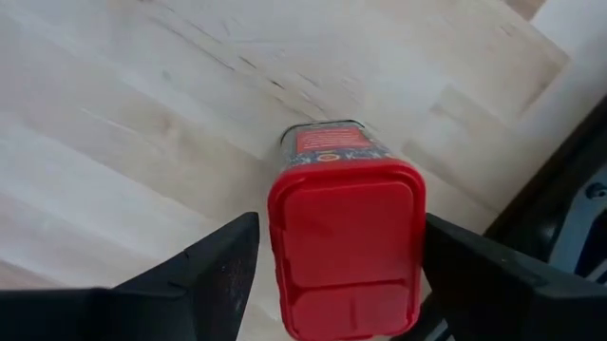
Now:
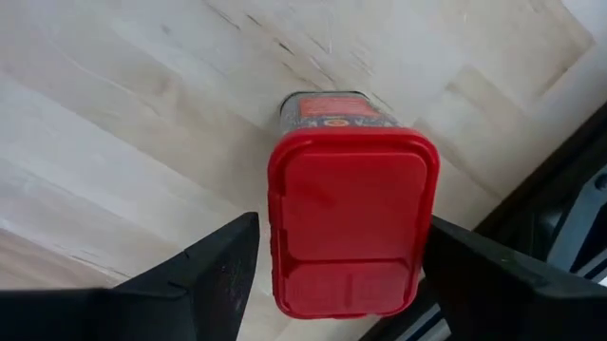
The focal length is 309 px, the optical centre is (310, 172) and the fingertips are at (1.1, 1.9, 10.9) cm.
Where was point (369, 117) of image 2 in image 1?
[360, 148]
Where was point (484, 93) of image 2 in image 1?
[469, 112]
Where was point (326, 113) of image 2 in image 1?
[320, 147]
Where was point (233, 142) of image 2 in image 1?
[235, 175]
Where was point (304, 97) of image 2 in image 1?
[302, 130]
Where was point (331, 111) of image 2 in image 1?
[324, 145]
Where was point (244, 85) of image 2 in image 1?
[243, 121]
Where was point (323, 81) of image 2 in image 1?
[314, 111]
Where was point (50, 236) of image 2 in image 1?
[65, 272]
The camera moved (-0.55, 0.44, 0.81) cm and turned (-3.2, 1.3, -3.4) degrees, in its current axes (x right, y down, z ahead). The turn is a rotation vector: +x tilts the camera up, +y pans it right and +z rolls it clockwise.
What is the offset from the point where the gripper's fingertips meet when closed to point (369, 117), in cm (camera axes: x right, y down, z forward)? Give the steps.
Match in image 1: (360, 148)
Lens distortion: small
Corrected for the turn = (360, 148) rotated by (3.2, -1.3, 3.4) degrees = (355, 133)
Shift in y = 133 - 117 = 16 px
Pixels from centre = 133 - 172 = -39 px
Depth = (focal length * move down - pixels from centre * move ahead) / shift = (309 * 0.44 - (-39) * 0.81) / 16 = (135.96 - (-31.59)) / 16 = 167.55 / 16 = 10.5 cm
Right of the camera = (x - centre x) * depth / focal length = (369 - 310) * 10.5 / 309 = 2.0 cm
Down from the camera = (y - centre y) * depth / focal length = (117 - 172) * 10.5 / 309 = -1.9 cm
Offset = (right, down, depth) - fingertips = (2.0, -1.9, 10.5) - (1.1, 1.9, 10.9) = (0.9, -3.8, -0.4) cm
Between the fingers? no
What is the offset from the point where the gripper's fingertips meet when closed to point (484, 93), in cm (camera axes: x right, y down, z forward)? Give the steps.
Match in image 1: (469, 112)
Lens distortion: small
Corrected for the turn = (469, 112) rotated by (3.2, -1.3, 3.4) degrees = (466, 104)
Shift in x = 466 - 484 = -18 px
Pixels from centre = 466 - 310 = 156 px
Depth = (focal length * move right - pixels from centre * move ahead) / shift = (309 * (-0.55) - 156 * 0.81) / (-18) = (-169.95 - 126.36) / (-18) = -296.31 / (-18) = 16.5 cm
Right of the camera: about 9.5 cm
Down from the camera: about -4.2 cm
Offset = (right, down, depth) - fingertips = (9.5, -4.2, 16.5) - (1.1, 1.9, 10.9) = (8.4, -6.1, 5.6) cm
Between the fingers? no
